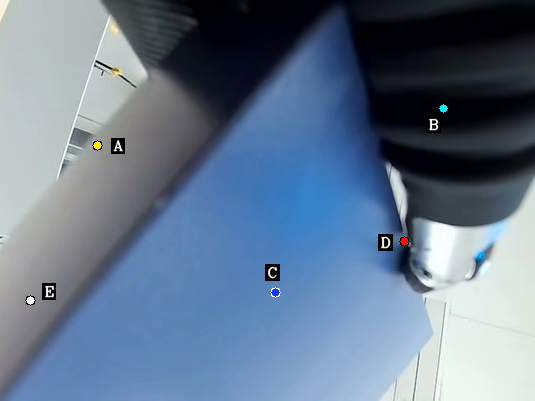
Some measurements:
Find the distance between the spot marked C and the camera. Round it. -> Approx. 0.07 m
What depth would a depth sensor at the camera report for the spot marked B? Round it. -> Approx. 0.04 m
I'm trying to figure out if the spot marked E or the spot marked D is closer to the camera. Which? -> The spot marked E
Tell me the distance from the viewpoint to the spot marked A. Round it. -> Approx. 0.07 m
